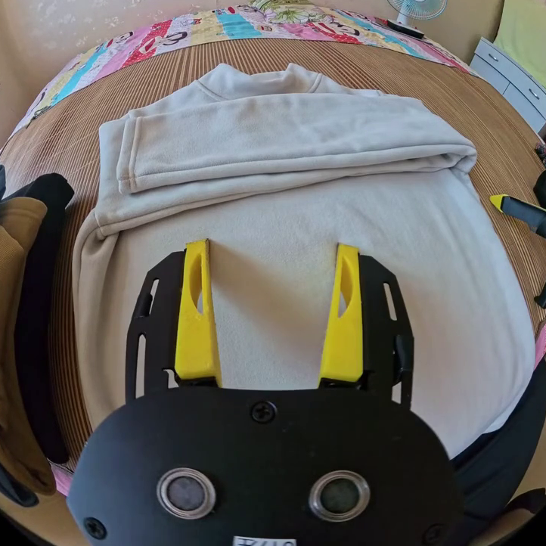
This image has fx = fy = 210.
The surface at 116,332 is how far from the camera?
Around 17.6cm.
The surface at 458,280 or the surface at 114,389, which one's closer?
The surface at 114,389.
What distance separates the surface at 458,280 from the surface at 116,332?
Around 38.0cm.
